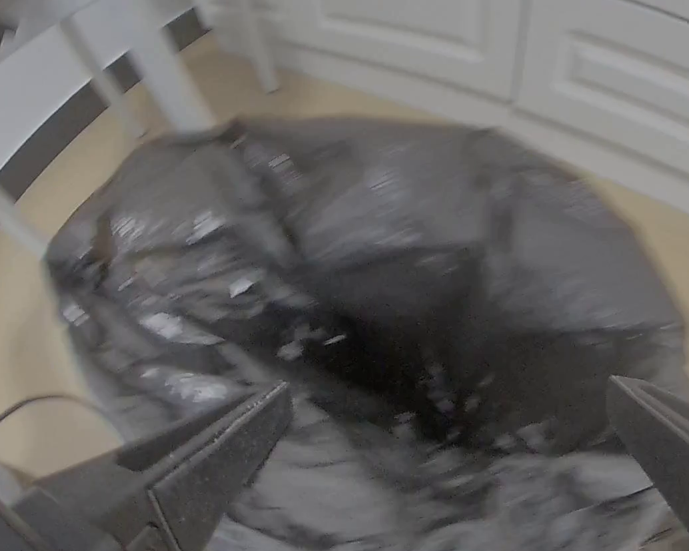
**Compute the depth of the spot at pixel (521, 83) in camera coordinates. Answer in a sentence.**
The camera is separated from the spot at pixel (521, 83) by 35.4 cm.

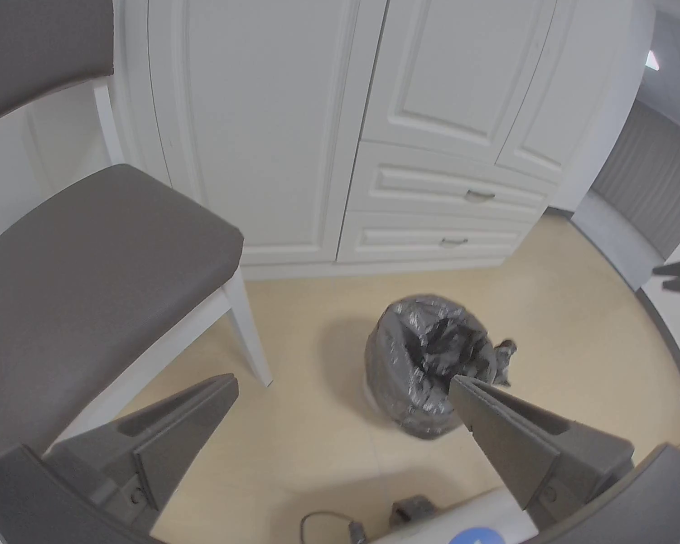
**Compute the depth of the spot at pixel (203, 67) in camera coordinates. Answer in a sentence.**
The camera is separated from the spot at pixel (203, 67) by 27.7 cm.

